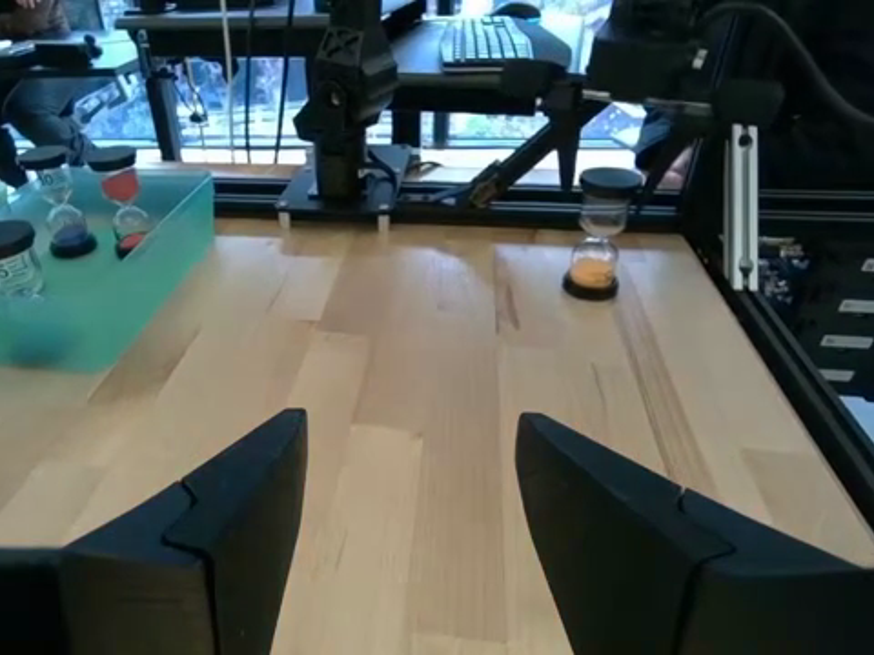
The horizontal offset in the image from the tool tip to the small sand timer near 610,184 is 18 cm right.
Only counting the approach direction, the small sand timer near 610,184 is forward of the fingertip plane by 36 cm.
